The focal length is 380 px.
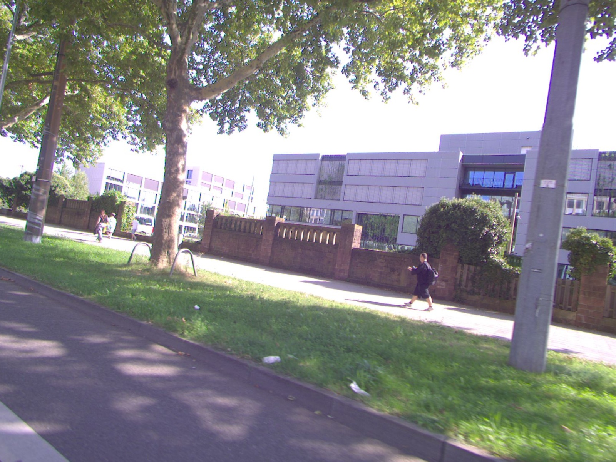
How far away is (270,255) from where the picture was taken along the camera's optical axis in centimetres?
1976

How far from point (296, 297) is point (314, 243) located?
914 cm

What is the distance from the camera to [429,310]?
10925 millimetres

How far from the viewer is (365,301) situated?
1132cm

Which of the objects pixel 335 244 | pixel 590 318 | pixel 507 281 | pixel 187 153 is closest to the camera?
pixel 187 153

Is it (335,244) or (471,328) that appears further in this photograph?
(335,244)

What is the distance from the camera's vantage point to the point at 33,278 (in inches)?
289

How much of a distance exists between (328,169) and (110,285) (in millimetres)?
54818

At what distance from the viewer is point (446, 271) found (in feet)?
47.5

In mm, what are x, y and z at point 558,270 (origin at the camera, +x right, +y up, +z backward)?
(3816, -577, -5534)

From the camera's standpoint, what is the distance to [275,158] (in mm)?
66855

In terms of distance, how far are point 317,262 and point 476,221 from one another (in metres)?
7.43

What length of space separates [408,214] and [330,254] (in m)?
36.1

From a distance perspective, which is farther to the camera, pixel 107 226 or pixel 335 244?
pixel 107 226

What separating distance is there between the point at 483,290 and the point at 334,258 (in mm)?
6687

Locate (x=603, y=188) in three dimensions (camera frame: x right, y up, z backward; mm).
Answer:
(32018, 4512, -39252)

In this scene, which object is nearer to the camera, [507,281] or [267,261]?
[507,281]

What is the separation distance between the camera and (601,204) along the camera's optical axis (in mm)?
39046

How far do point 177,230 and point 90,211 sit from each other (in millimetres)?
24175

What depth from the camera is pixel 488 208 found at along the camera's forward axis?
14.2 meters

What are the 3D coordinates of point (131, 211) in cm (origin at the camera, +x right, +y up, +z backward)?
(-1268, 136, -2843)

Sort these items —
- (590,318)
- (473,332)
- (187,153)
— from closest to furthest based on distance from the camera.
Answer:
(473,332) → (187,153) → (590,318)

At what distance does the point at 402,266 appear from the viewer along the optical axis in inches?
616
